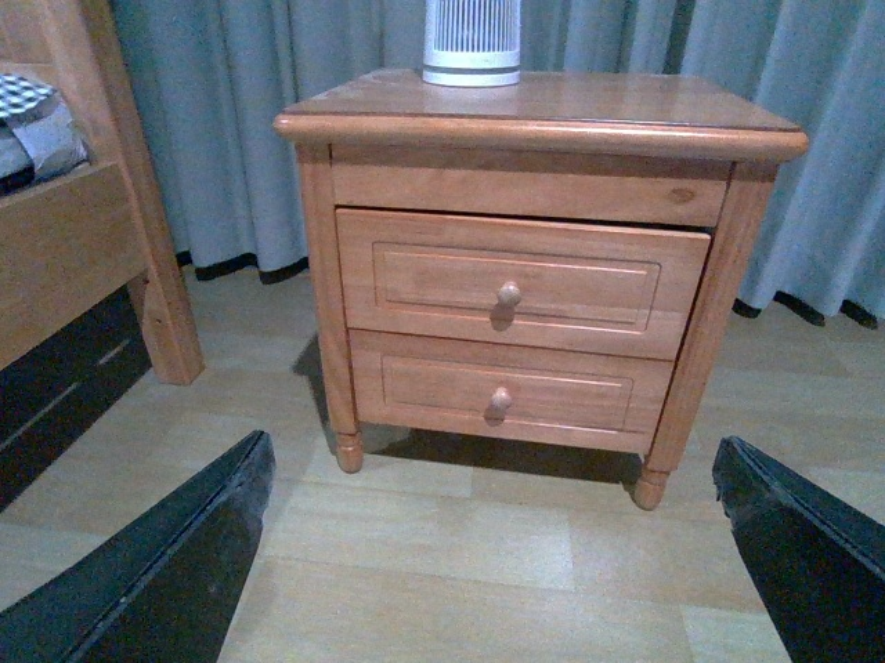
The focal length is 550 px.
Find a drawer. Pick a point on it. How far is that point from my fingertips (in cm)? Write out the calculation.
Where the fingertips would meet: at (490, 455), depth: about 10.2 cm
Drawer: at (570, 286), depth: about 53.6 cm
Ahead = object depth - fingertip depth = 53.6 - 10.2 = 43.4 cm
Right of the fingertips: about 11.6 cm
Down from the fingertips: about -7.3 cm
Distance = sqrt(ahead^2 + right^2 + down^2) = sqrt(43.4^2 + 11.6^2 + (-7.3)^2) = 45.5 cm
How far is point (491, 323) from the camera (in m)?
0.574
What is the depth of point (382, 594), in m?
0.622
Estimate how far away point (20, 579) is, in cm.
63.6
